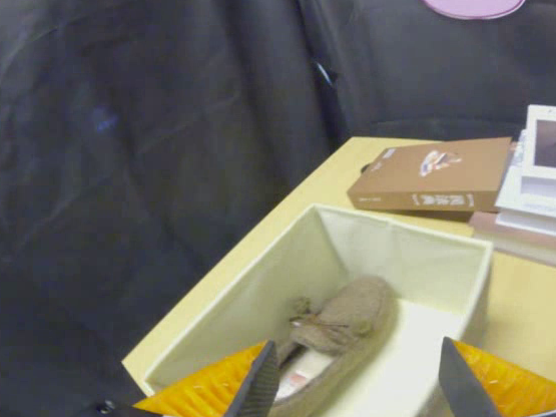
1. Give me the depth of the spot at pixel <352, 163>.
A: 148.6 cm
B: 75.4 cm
B
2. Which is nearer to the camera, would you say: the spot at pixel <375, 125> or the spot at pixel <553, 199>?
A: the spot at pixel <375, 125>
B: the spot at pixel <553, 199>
B
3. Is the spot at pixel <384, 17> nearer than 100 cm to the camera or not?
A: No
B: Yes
B
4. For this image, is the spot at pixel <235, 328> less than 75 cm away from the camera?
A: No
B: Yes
B
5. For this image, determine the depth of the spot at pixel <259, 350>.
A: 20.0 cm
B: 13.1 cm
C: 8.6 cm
B
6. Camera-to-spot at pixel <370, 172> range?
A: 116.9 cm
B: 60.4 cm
B
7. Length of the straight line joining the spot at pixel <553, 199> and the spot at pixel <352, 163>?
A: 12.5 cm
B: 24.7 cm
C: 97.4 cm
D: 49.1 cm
D
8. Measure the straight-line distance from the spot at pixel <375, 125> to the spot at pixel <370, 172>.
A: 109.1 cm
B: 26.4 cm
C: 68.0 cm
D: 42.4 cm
D
